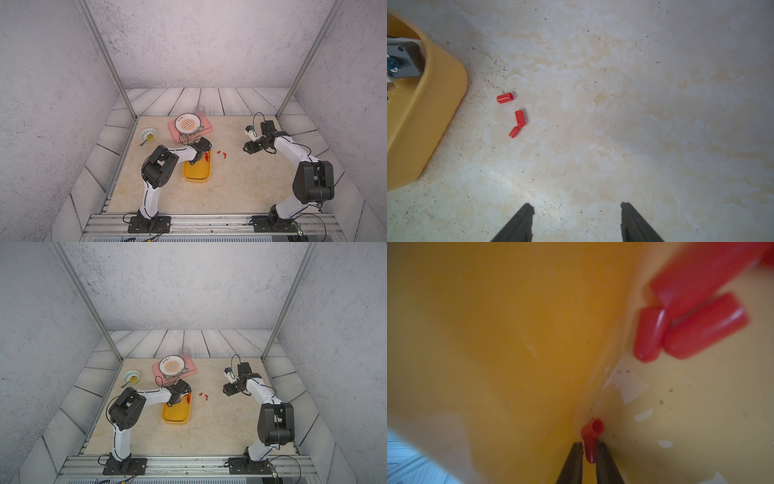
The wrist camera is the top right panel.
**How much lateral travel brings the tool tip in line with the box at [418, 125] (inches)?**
8.1 left

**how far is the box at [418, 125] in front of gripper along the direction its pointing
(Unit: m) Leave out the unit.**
0.091

